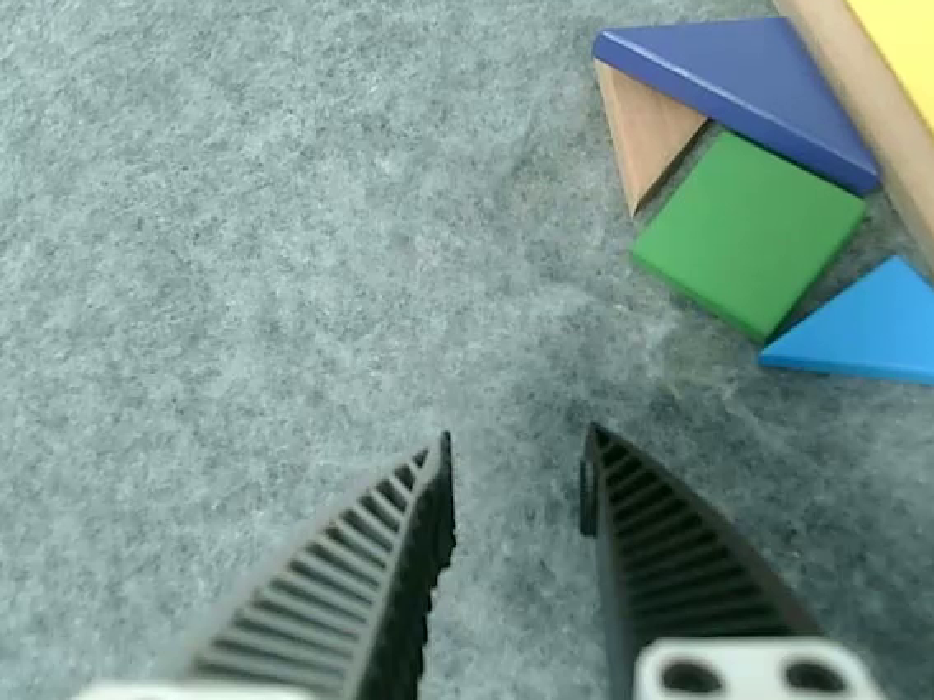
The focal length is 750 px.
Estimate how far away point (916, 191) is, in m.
0.145
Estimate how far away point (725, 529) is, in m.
0.098
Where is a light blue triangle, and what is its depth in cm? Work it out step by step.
Pixel: (898, 333)
Edge pixels: (892, 379), (906, 261)
Apparent span = √((906 - 892)² + (379 - 261)²) = 119 px
Real span ≈ 2.2 cm
Distance from the camera = focal length · real span / apparent span = 750 · 2.2 / 119 = 13.9 cm
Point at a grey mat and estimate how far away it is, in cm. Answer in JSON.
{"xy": [249, 186], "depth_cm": 18.6}
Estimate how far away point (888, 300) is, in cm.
13.7
